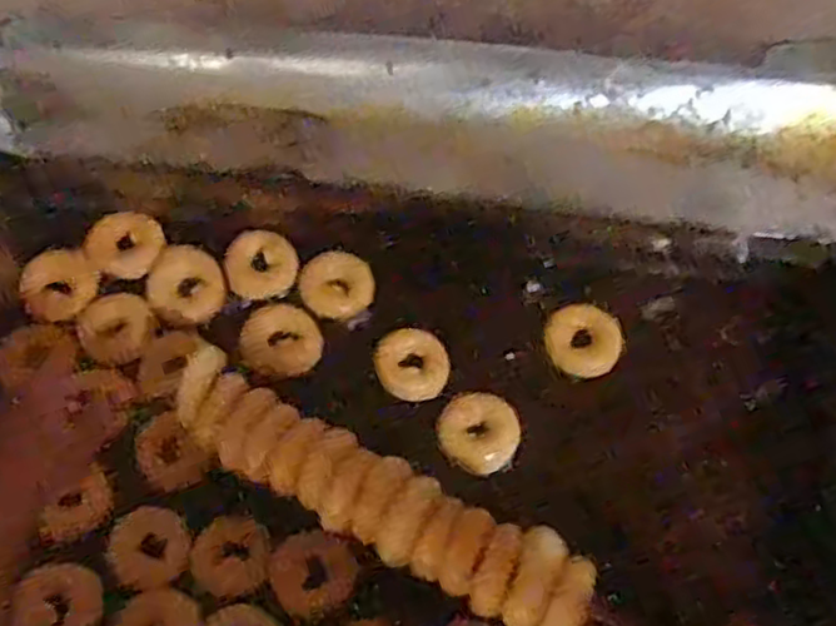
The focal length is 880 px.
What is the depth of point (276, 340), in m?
0.890
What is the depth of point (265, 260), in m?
0.917
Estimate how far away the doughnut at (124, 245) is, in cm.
91.9
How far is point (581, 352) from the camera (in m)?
0.874
